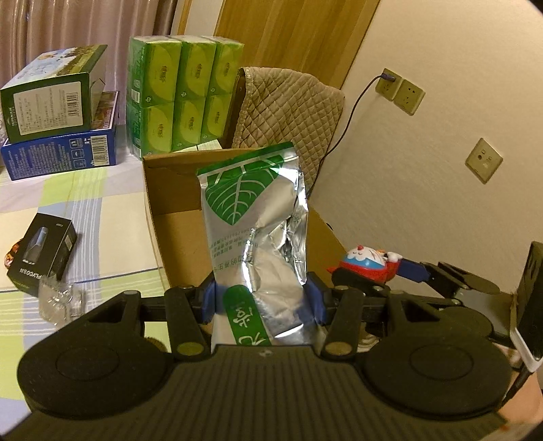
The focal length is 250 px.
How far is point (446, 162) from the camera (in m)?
0.56
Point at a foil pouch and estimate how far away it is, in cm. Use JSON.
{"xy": [253, 195], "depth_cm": 14.4}
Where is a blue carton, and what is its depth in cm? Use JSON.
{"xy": [91, 149], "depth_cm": 41.9}
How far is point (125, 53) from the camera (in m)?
1.00
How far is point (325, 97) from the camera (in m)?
0.77
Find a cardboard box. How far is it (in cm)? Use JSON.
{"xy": [174, 213], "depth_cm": 44.1}
